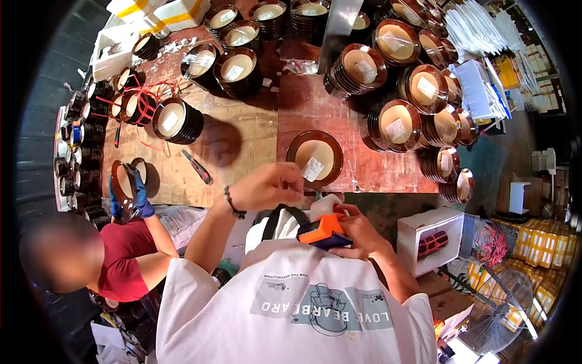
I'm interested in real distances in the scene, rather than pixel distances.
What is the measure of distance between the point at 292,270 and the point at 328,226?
0.104 meters

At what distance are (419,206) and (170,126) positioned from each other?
201.1cm

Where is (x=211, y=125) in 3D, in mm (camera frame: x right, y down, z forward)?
(-409, -267, 756)

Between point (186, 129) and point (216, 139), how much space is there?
0.601ft

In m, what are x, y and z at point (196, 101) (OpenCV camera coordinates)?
(-0.513, -0.404, 0.753)

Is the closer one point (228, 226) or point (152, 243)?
point (228, 226)

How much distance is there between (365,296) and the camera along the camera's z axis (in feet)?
0.879

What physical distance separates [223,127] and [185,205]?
0.403m

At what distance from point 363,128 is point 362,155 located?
12.9 centimetres

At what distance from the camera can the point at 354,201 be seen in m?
1.630

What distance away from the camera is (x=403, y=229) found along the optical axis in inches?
49.20

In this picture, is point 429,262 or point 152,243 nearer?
point 152,243

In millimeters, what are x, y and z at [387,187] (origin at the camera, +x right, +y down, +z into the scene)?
(389, 15, 771)

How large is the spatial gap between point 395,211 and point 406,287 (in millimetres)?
1314

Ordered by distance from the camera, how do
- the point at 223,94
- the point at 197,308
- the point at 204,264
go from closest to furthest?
the point at 197,308 < the point at 204,264 < the point at 223,94

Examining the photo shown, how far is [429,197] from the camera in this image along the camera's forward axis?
66.09 inches

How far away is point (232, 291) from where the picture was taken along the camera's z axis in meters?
0.282

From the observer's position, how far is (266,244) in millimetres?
420

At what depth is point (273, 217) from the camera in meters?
0.560

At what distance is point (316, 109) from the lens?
727 millimetres

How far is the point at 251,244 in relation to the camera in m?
0.523

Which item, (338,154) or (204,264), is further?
(338,154)

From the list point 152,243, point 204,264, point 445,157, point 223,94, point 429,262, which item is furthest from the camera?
point 429,262
